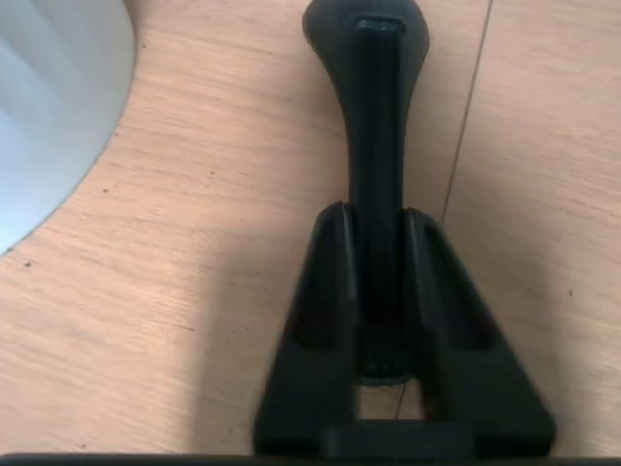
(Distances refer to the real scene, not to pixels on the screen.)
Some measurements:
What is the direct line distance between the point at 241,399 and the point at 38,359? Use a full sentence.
The distance from the point at 241,399 to the point at 38,359 is 6.4 centimeters.
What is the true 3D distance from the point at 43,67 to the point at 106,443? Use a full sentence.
The point at 43,67 and the point at 106,443 sit about 11.2 centimeters from each other.
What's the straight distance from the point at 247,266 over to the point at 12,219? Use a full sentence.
The straight-line distance between the point at 247,266 and the point at 12,219 is 7.6 centimeters.
